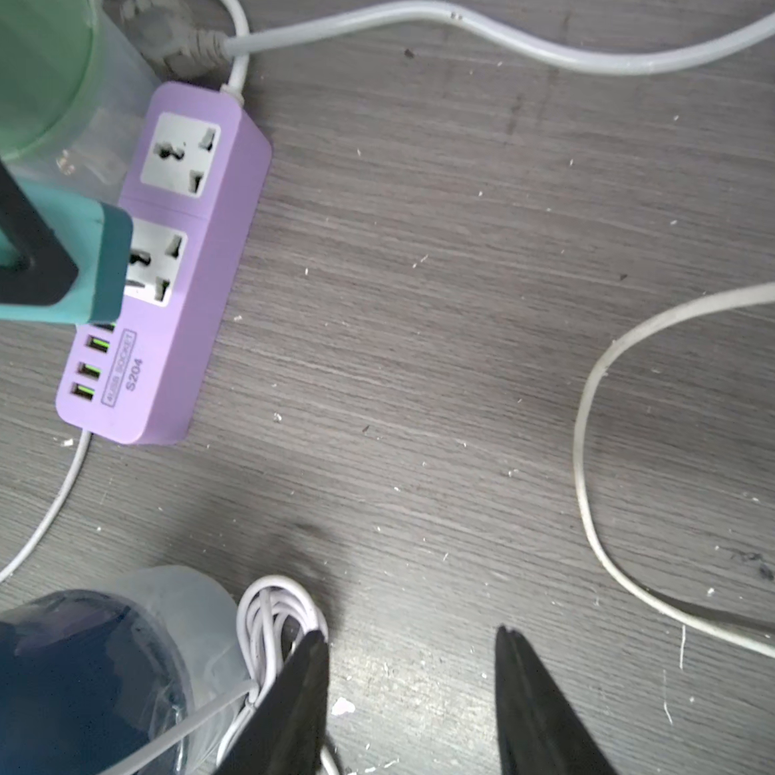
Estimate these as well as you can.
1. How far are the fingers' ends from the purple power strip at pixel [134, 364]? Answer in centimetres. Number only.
18.2
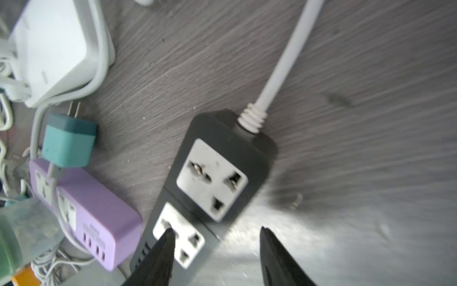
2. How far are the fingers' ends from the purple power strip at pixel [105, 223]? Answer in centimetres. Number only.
12.7
